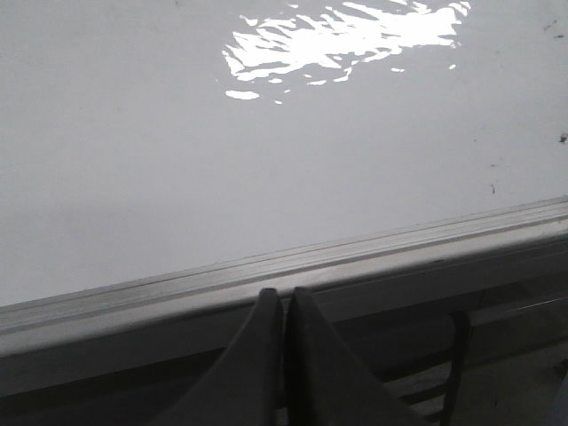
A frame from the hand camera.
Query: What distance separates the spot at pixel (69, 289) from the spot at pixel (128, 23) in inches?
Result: 4.7
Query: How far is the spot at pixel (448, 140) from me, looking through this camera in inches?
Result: 8.3
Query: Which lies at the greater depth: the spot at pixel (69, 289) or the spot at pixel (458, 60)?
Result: spot at pixel (458, 60)
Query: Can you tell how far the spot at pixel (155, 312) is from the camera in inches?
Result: 6.6
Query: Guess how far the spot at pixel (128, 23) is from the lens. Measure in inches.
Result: 7.9
